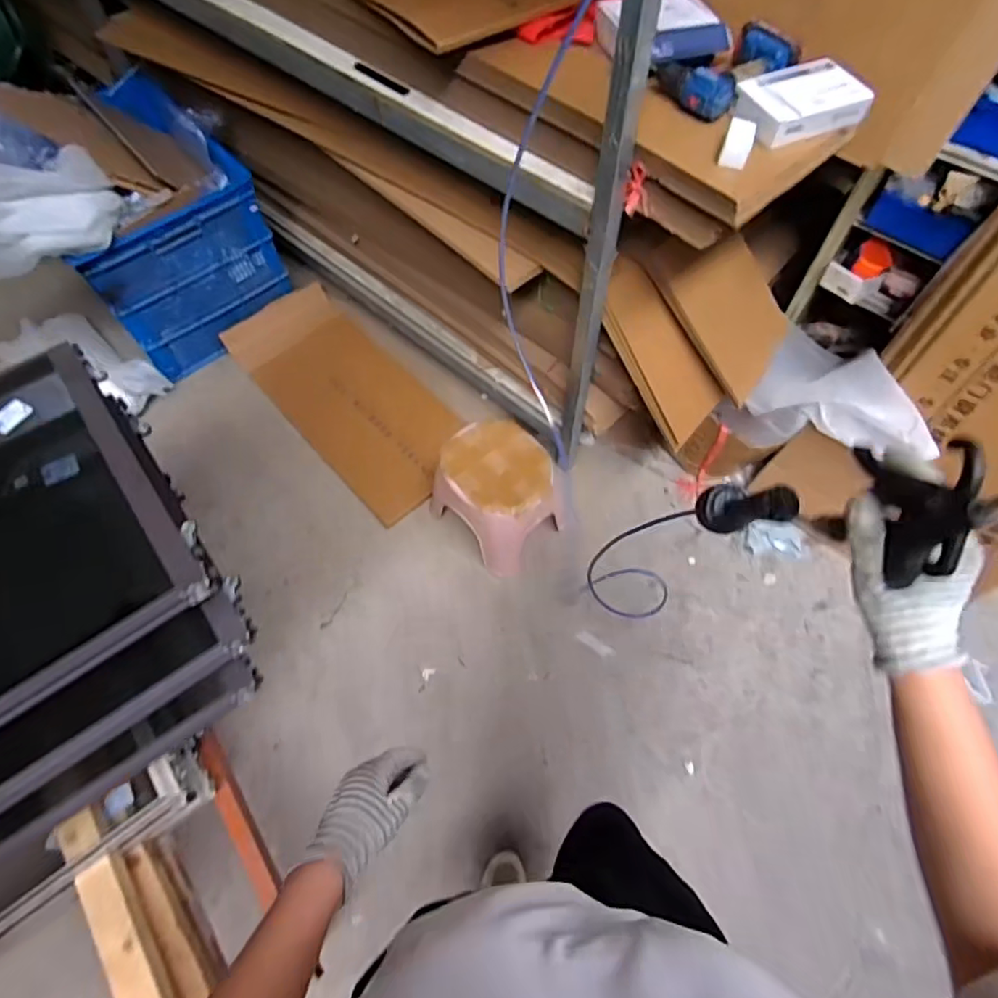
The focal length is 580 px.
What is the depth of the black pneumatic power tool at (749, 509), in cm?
72.8
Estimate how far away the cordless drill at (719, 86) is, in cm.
100.8
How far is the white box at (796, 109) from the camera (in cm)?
98.5
